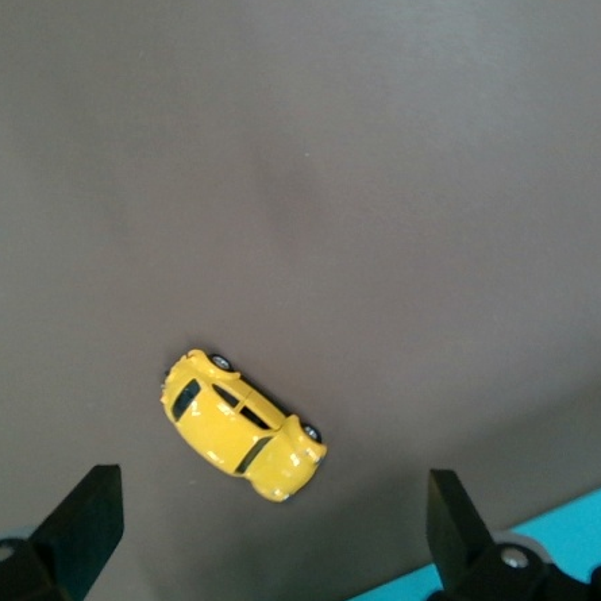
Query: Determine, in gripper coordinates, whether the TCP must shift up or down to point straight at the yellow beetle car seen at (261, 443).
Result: down
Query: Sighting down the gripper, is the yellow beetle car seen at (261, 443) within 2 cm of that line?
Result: No.
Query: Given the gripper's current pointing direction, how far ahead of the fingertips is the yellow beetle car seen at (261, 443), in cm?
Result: 12.8
